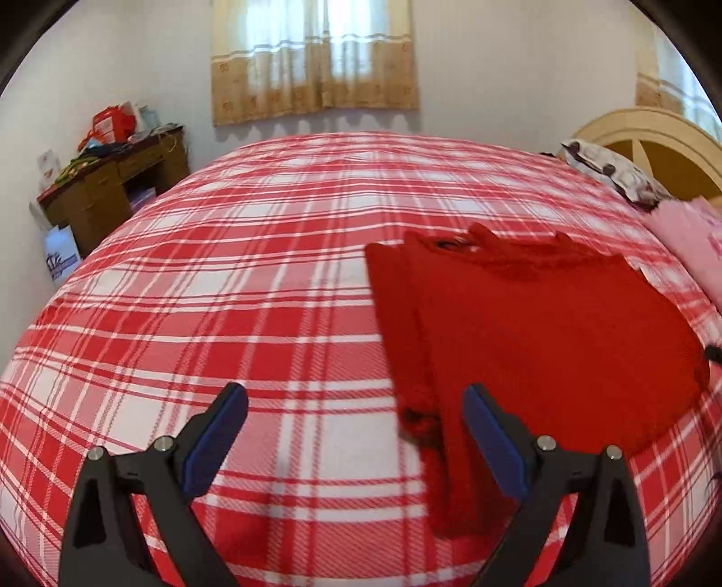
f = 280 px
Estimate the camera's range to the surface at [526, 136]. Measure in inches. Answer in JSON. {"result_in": 61.6}
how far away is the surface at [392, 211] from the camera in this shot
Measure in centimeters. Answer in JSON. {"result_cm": 35.7}
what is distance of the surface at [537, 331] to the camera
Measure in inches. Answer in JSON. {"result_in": 6.9}
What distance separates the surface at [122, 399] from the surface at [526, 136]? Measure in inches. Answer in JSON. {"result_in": 100.9}
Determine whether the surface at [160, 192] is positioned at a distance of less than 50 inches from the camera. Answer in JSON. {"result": false}
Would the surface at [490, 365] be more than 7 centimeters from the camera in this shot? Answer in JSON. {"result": true}
